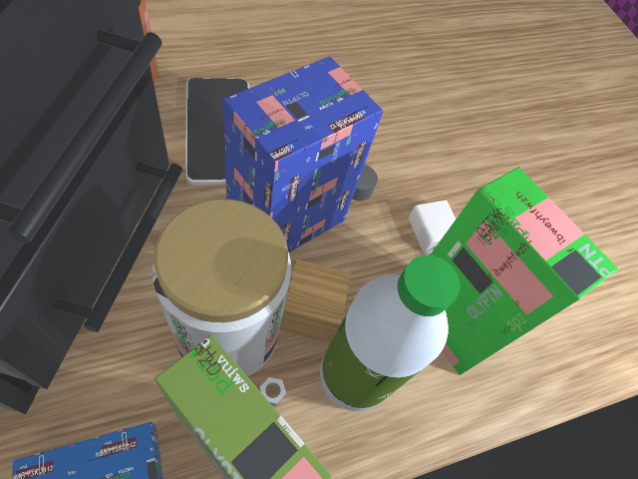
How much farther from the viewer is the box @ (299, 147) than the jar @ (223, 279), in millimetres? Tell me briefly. Something like 48 mm.
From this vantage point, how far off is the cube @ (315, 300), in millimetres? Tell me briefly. Close to 393 mm.
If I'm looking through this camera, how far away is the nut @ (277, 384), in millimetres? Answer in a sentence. The camera is 394 mm from the nut @ (277, 384).
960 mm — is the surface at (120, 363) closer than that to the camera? Yes
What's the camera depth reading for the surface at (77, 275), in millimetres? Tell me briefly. Roughly 356 mm.
